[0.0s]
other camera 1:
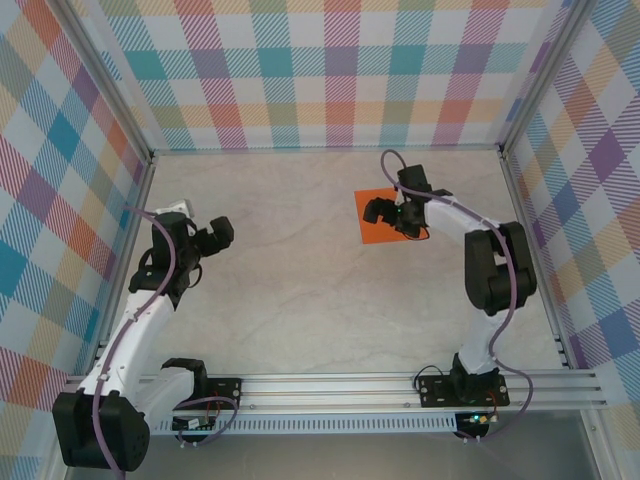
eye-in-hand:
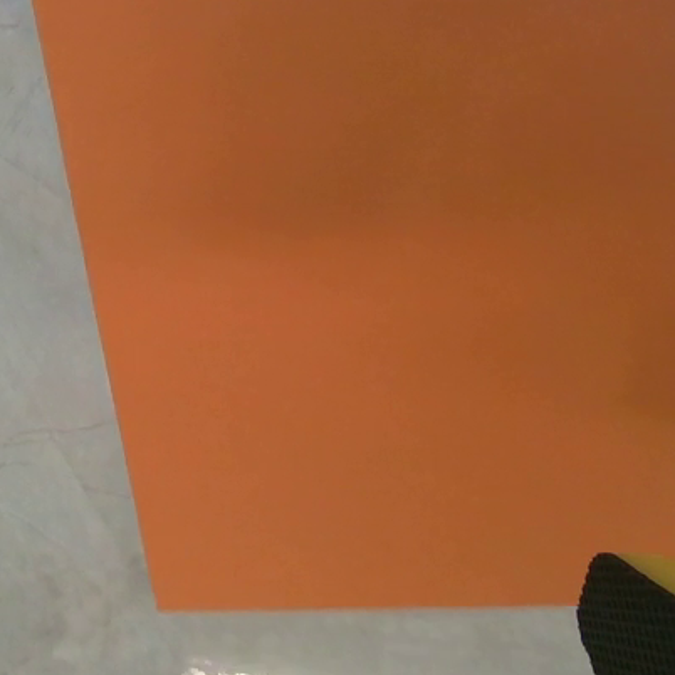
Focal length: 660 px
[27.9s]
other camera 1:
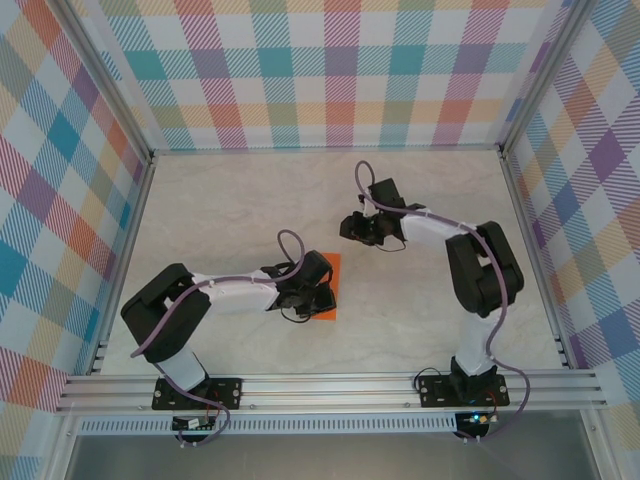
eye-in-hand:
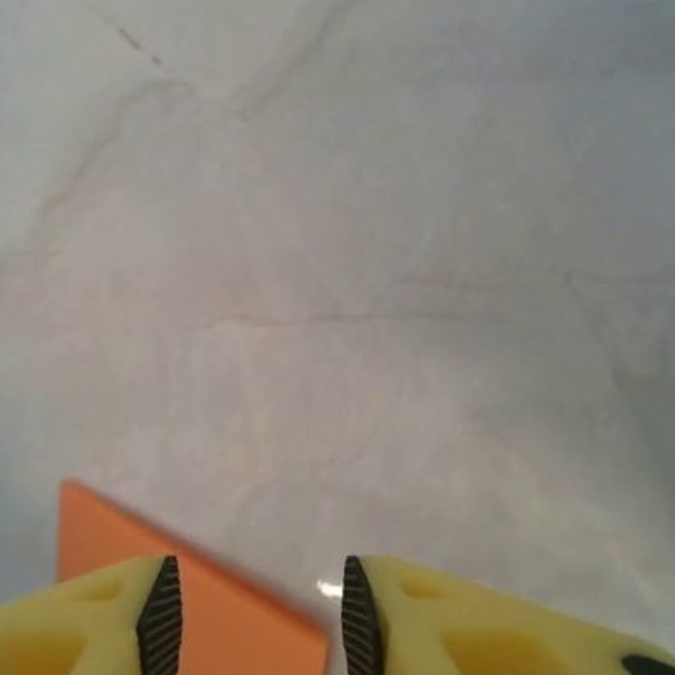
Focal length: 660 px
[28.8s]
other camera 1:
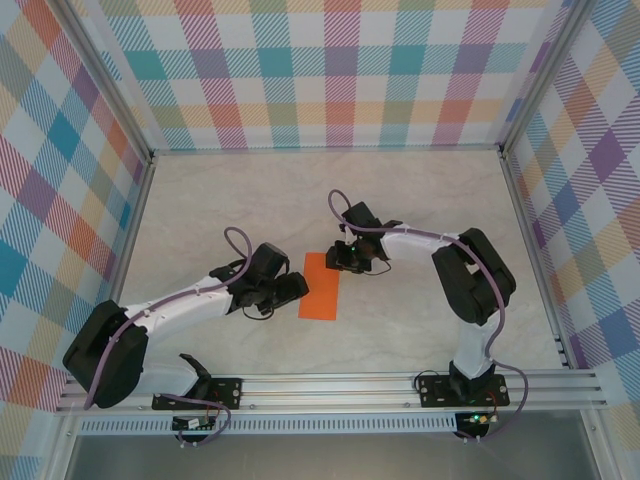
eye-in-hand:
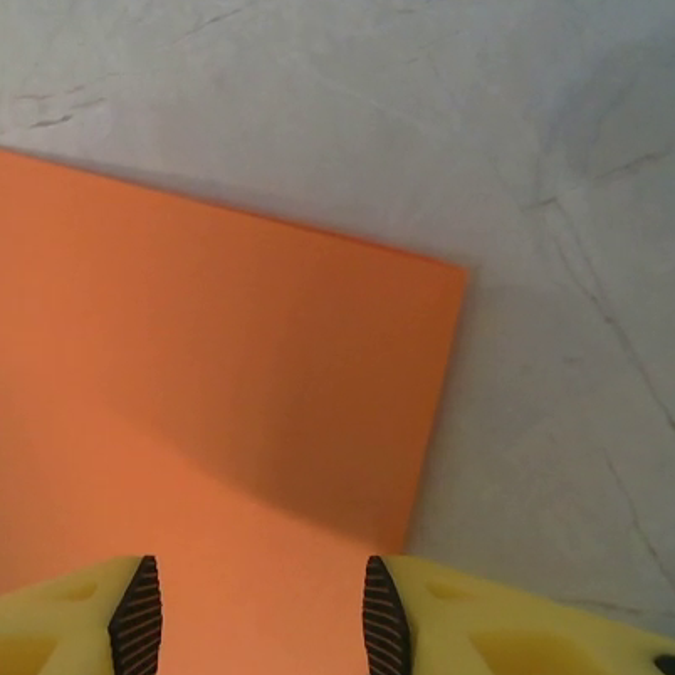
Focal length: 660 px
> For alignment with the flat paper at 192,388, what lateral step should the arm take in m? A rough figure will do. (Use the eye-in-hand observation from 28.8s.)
left: 0.01 metres
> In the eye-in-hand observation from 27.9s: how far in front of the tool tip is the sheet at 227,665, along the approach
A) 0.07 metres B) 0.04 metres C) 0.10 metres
B)
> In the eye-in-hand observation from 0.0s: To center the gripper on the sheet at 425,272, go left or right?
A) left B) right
B)
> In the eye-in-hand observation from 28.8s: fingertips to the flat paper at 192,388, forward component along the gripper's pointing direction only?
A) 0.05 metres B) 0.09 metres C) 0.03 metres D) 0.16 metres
C)
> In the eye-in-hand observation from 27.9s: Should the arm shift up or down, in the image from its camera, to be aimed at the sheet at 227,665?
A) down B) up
A)
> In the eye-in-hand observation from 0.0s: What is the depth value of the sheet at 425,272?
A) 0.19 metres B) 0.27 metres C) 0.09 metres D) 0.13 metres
D)
